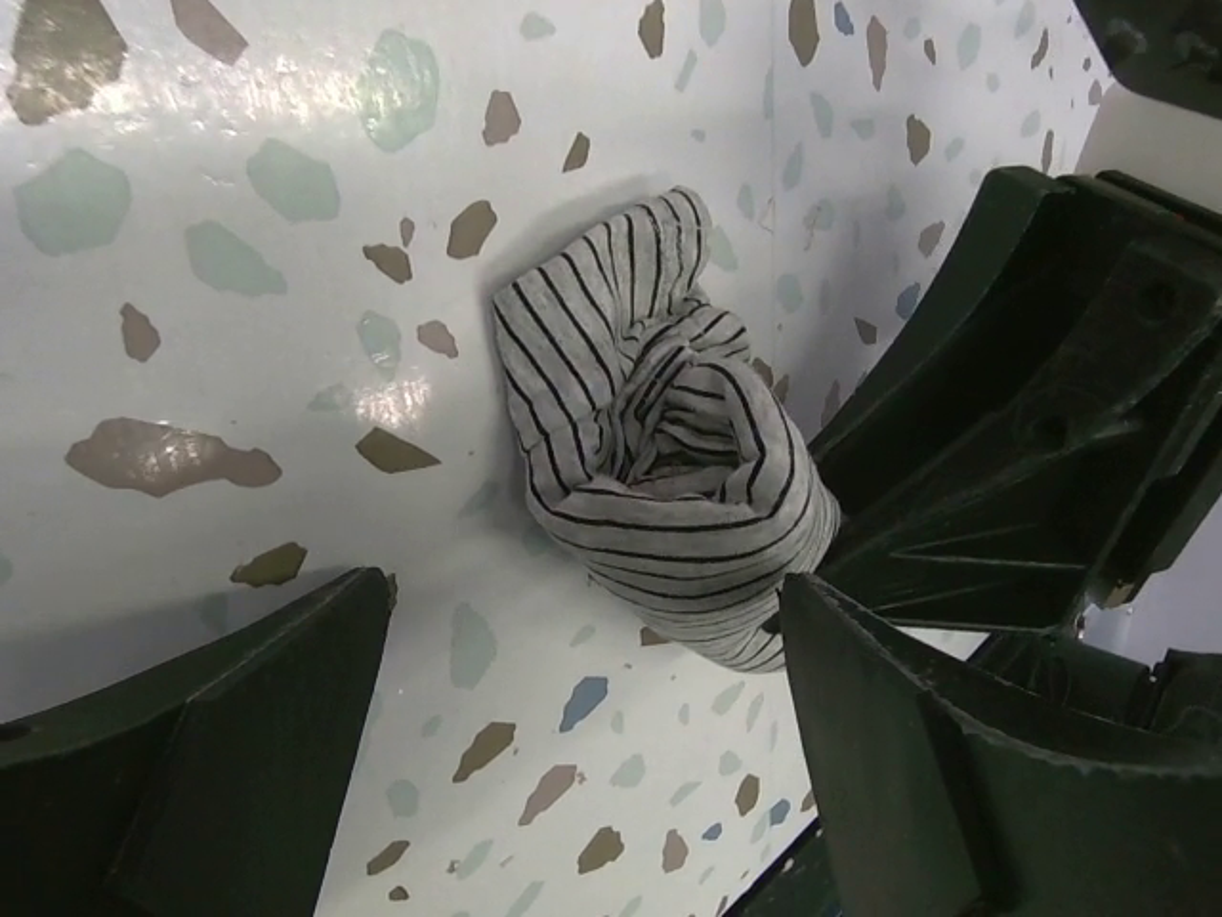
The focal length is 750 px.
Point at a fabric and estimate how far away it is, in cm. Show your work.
Position in the image: (673, 476)
Edges: (534, 513), (780, 404)
Apparent span = sqrt((780 - 534)^2 + (513 - 404)^2) = 269 px
Actual span ≈ 5.8 cm
Depth = focal length * actual span / apparent span = 750 * 5.8 / 269 = 16.2 cm
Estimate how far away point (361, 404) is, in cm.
14.2
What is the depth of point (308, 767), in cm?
10.8
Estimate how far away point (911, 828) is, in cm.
8.3
